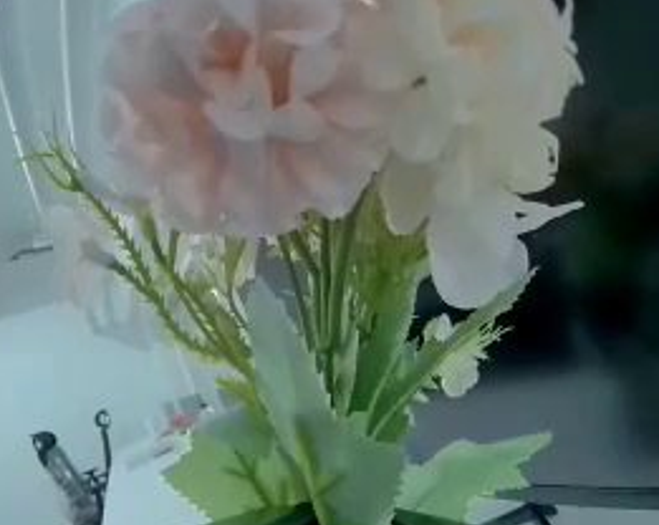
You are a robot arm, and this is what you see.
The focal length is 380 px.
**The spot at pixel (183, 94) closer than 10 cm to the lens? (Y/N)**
Y.

